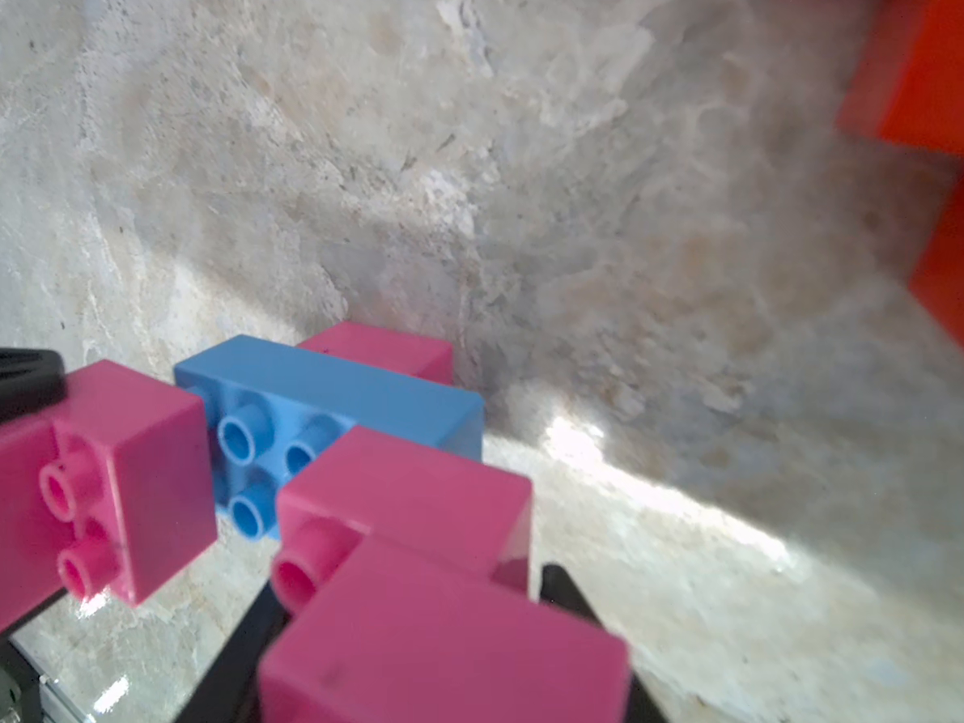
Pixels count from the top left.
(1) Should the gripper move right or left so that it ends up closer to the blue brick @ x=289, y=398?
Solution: left
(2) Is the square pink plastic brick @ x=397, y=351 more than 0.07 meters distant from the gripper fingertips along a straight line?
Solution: no
